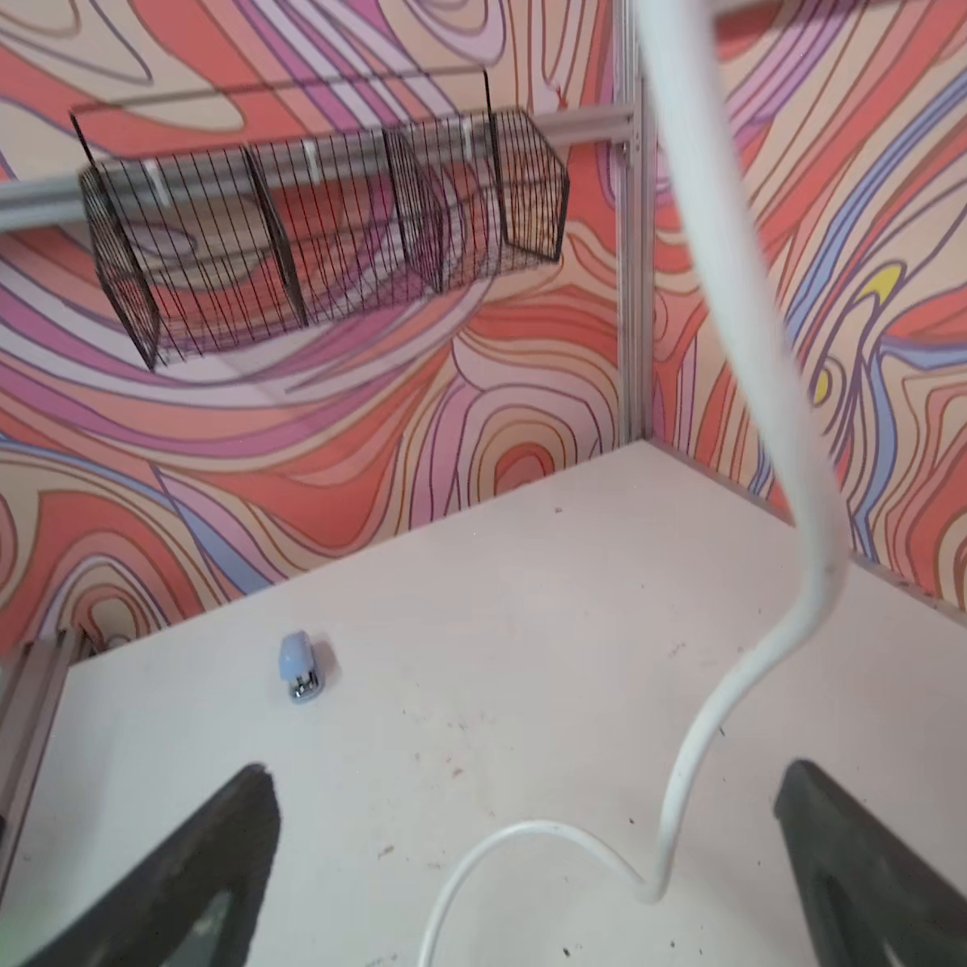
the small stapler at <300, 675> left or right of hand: Left
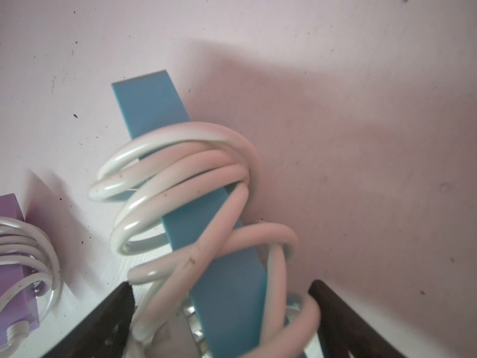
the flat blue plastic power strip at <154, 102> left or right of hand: Left
